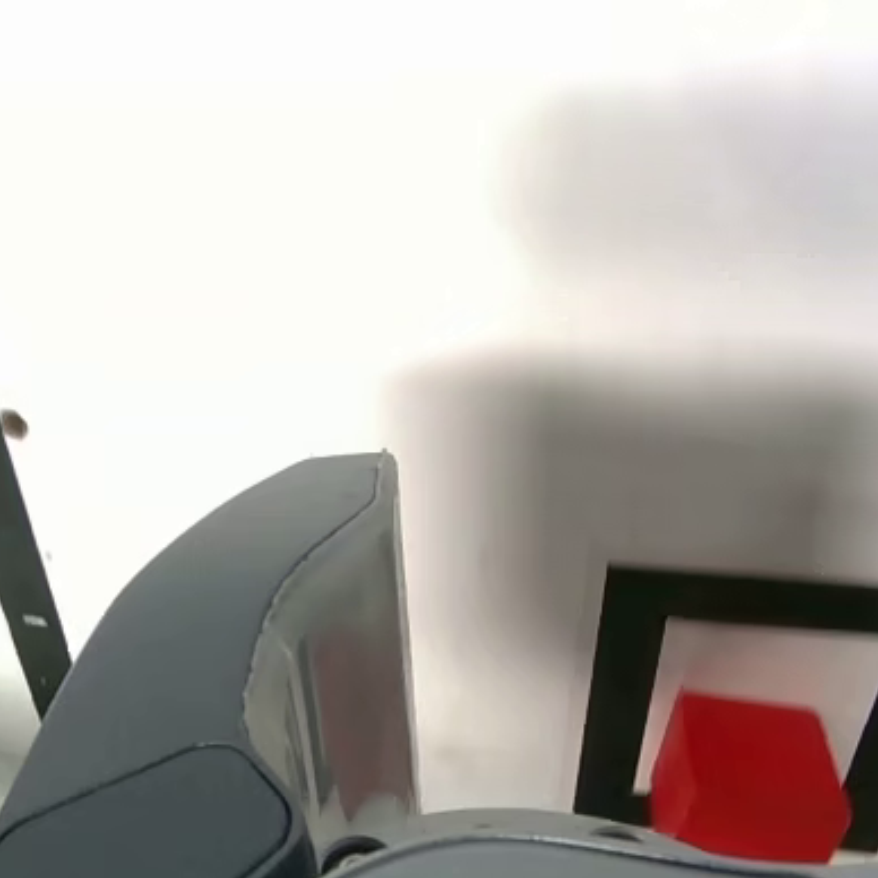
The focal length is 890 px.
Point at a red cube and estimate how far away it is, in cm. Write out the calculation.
Location: (743, 781)
Edges: (656, 767), (842, 791)
Apparent size = √((842 − 656)² + (791 − 767)²) = 188 px
Actual size ≈ 5.0 cm
Distance from the camera = focal length × actual size ÷ apparent size = 890 × 5.0 ÷ 188 = 23.7 cm
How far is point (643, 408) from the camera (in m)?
0.214
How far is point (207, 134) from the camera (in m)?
0.196
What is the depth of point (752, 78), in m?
0.173
